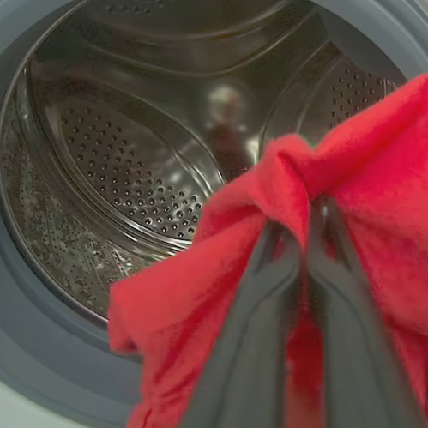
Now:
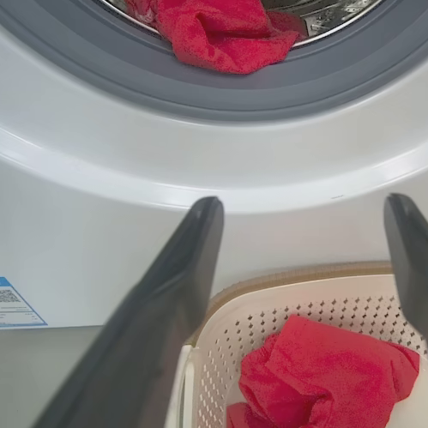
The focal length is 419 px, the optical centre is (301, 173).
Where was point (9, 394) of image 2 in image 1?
out of view
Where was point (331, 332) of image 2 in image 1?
out of view
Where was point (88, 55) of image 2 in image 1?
[75, 397]
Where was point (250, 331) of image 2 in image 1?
out of view
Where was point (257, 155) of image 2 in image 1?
out of view
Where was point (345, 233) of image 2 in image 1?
out of view
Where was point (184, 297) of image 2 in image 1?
on the gripper
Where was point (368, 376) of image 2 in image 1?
out of view
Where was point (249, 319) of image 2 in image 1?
out of view
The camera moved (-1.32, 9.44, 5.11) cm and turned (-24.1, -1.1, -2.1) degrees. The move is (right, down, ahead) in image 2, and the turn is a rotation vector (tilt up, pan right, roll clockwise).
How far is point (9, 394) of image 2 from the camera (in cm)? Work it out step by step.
In image 1: out of view, so can't triangulate
Depth ~ 45.2 cm
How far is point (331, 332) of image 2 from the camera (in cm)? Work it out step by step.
In image 1: out of view, so can't triangulate
Depth ~ 43.0 cm
